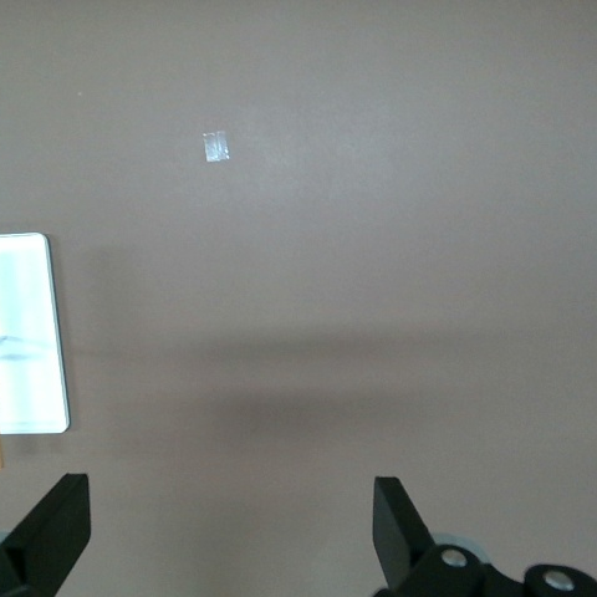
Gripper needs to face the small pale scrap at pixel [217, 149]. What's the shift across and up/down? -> Left by 4.2 cm; up by 19.8 cm.
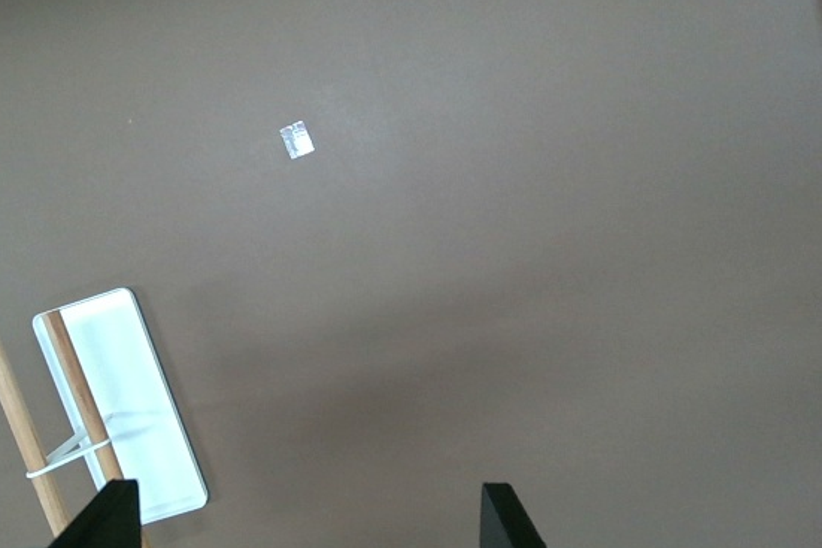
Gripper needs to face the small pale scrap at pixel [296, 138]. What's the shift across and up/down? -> Left by 4.1 cm; up by 15.9 cm.
